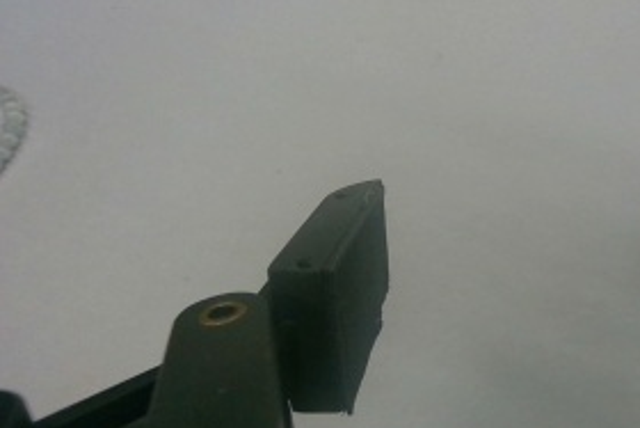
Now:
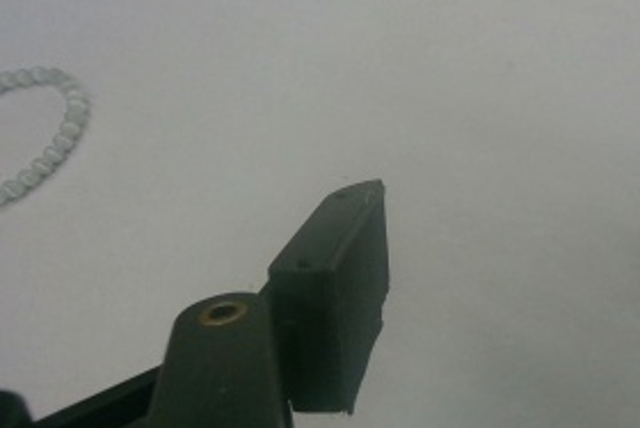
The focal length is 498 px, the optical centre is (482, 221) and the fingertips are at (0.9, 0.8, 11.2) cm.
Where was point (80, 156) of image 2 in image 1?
[19, 166]
